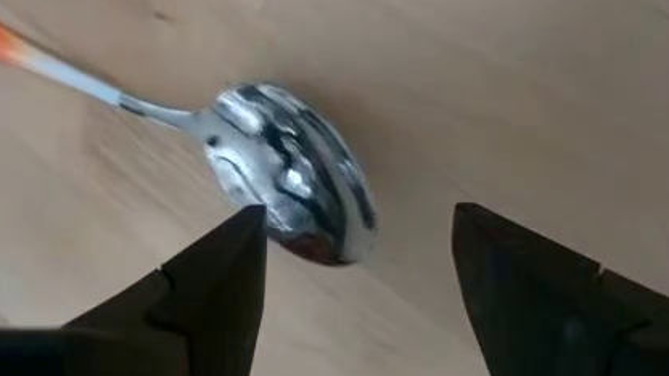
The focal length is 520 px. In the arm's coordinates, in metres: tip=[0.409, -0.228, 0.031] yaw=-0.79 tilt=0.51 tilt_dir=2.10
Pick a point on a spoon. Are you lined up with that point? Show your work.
Spoon: at (285, 166)
Where the gripper would land: (406, 180)
Offset right in the image ≈ -0.024 m
Offset up in the image ≈ 0.006 m
Image right, in the arm's axes = (cos(yaw), sin(yaw)) = (cos(-0.79), sin(-0.79)) = (0.704, -0.710)
Image up, in the arm's axes = (-sin(yaw), cos(yaw)) = (0.710, 0.704)
Move = offset right * image right + offset up * image up = -0.024 * (0.704, -0.710) + 0.006 * (0.710, 0.704) = (-0.013, 0.021) m
Target = tip + move = (0.409, -0.228) + (-0.013, 0.021) = (0.396, -0.207) m
Distance to move = sqrt((-0.013)^2 + 0.021^2) = 0.025 m
Lined up (within 0.02 m)? 0.025 >= 0.02, so no
